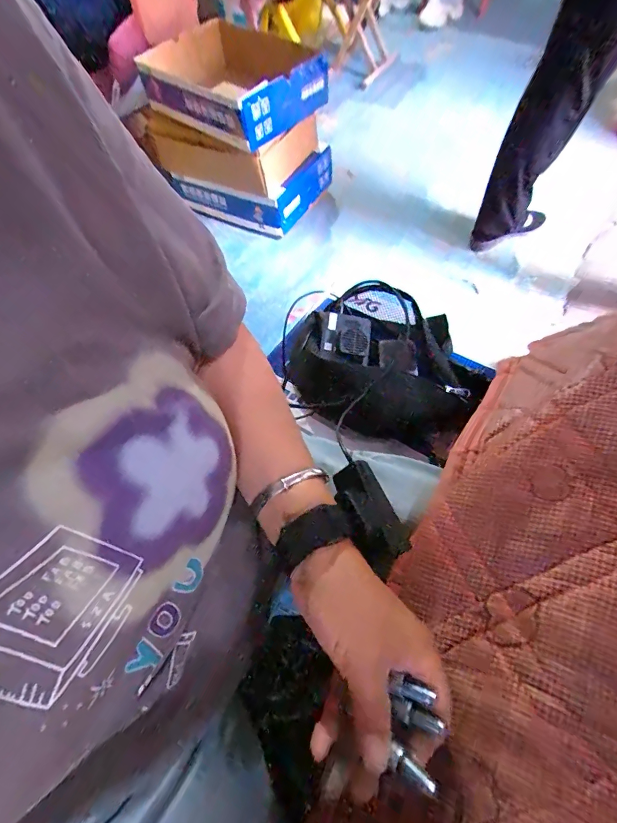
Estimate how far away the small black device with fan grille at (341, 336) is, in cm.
58.4
